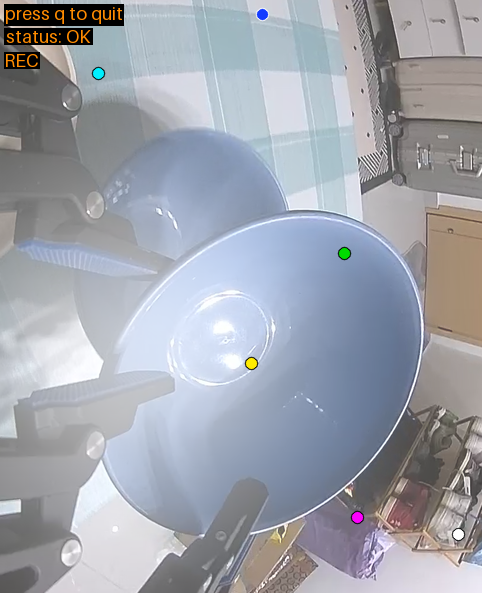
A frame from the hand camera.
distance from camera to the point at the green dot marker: 16.3 centimeters
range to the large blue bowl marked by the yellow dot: 21.3 centimeters
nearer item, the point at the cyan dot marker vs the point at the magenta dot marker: the point at the cyan dot marker
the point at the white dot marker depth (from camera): 121.7 centimeters
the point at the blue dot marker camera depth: 38.4 centimeters
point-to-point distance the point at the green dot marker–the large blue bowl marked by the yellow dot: 8.9 centimeters
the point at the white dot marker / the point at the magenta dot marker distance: 54.4 centimeters
